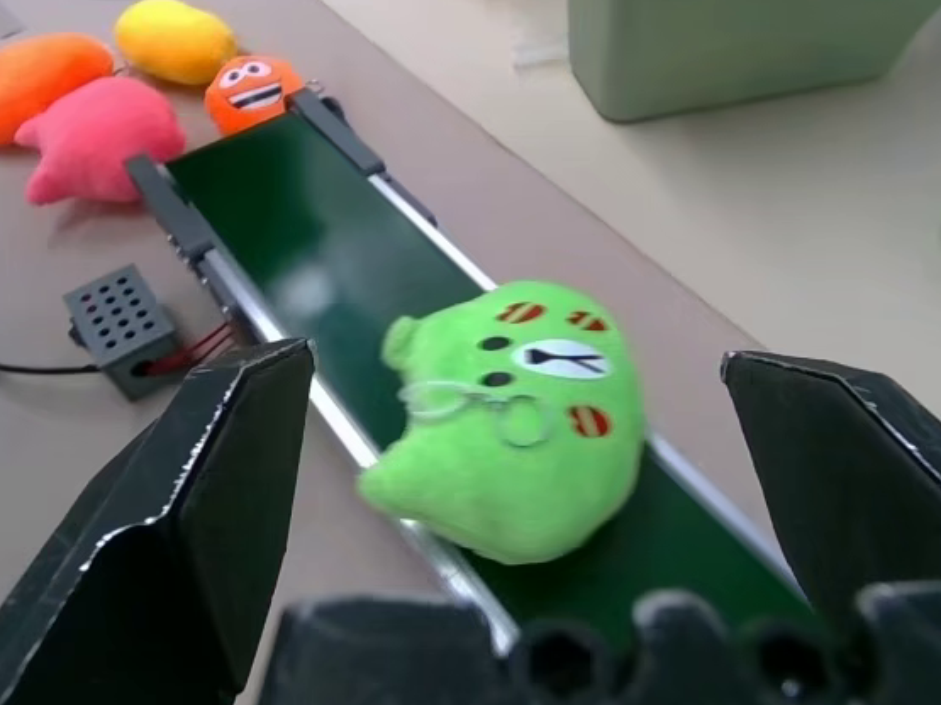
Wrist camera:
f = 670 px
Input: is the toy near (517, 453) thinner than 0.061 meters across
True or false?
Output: false
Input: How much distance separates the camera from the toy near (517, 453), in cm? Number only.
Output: 21.2
